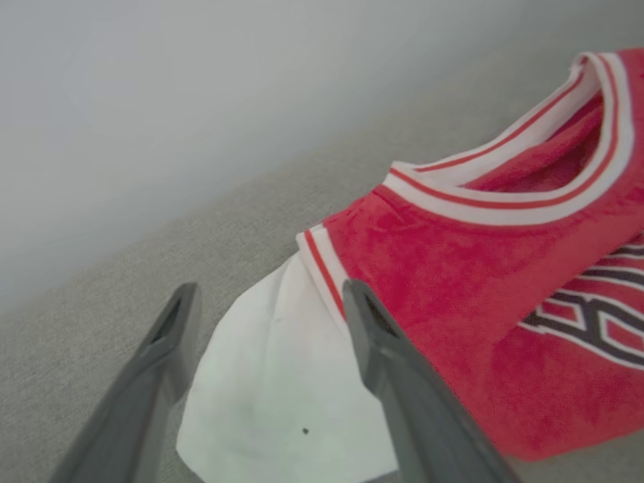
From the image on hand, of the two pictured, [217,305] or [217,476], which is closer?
[217,476]

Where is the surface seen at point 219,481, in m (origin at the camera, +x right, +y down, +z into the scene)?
(-0.049, 0.115, 0.168)

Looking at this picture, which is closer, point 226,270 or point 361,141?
point 226,270

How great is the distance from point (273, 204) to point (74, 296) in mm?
162

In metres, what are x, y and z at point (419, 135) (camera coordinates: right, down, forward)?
(0.079, -0.088, 0.308)

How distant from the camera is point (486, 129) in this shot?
303 mm

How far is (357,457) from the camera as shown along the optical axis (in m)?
0.17

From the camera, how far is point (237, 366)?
0.19 metres

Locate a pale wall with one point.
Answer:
(30, 96)

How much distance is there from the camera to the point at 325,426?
0.583 ft

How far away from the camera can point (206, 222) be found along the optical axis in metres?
0.27

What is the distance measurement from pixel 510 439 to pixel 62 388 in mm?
241

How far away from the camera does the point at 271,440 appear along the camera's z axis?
0.17 m

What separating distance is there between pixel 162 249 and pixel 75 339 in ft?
0.27

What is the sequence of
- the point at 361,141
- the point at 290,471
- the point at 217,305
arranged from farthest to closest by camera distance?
the point at 361,141 → the point at 217,305 → the point at 290,471

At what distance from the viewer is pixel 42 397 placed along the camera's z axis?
197mm

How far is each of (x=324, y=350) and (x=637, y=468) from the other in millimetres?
141

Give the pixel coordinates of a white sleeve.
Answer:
[278, 391]

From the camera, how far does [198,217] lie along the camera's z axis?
27.4 cm
